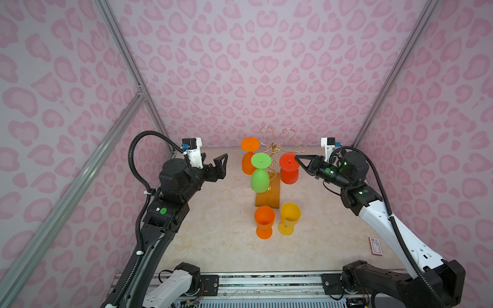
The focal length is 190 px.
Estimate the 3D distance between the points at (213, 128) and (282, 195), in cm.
56.4
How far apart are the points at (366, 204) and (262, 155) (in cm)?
37.0
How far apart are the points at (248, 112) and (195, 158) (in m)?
0.60
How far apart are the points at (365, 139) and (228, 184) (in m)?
0.87
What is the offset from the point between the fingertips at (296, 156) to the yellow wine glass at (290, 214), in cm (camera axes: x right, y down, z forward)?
0.3, 24.5, 13.1
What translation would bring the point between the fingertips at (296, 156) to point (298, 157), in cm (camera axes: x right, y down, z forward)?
0.6, 0.4, -0.8
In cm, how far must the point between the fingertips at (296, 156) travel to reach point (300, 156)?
1.7
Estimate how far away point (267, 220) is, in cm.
81.2
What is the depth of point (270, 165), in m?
0.70
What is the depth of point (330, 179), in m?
0.62
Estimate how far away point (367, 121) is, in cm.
109.3
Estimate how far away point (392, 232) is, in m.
0.46
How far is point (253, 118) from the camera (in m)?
1.10
